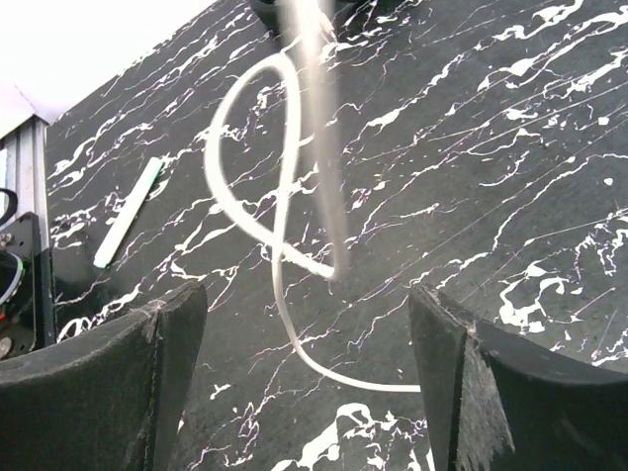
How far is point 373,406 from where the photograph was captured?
0.806ft

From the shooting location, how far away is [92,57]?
2.000 feet

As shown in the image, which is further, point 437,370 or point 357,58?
point 357,58

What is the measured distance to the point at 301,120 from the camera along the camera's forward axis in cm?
39.8

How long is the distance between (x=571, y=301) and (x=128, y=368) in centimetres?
22.9

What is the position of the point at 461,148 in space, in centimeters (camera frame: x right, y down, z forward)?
(10.8, -6.3, 31.0)

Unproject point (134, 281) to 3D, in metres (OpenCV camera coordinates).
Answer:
(-0.158, 0.041, 0.381)

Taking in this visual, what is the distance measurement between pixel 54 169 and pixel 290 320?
419 mm

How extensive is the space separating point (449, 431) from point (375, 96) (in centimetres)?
32.2

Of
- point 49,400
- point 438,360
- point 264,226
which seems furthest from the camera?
point 264,226

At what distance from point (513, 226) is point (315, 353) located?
0.15 metres

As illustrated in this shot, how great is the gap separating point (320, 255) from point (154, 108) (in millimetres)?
329

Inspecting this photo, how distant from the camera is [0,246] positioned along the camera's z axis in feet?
1.61

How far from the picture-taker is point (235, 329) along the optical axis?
0.31 meters

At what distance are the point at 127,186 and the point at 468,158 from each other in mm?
345

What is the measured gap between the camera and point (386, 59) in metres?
0.39

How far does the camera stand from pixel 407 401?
239 mm

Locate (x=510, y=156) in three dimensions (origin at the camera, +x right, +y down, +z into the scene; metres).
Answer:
(0.136, -0.054, 0.290)

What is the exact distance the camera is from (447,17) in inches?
15.25

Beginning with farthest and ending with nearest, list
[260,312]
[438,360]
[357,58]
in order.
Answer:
1. [357,58]
2. [260,312]
3. [438,360]

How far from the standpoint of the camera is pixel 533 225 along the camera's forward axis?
0.26 m

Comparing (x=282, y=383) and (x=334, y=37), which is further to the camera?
(x=334, y=37)
